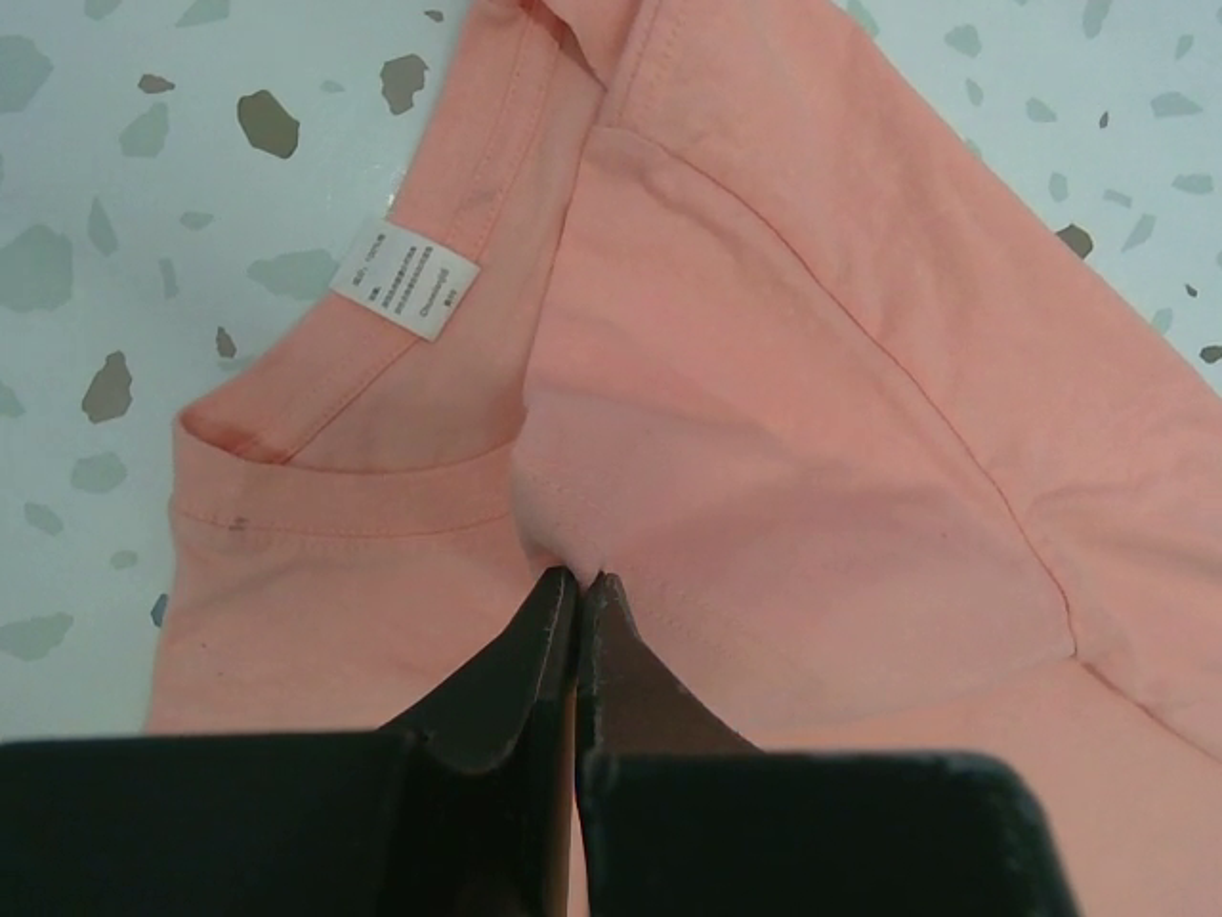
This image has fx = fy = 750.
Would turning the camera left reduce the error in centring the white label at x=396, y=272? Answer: yes
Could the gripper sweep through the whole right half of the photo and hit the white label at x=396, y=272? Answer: no
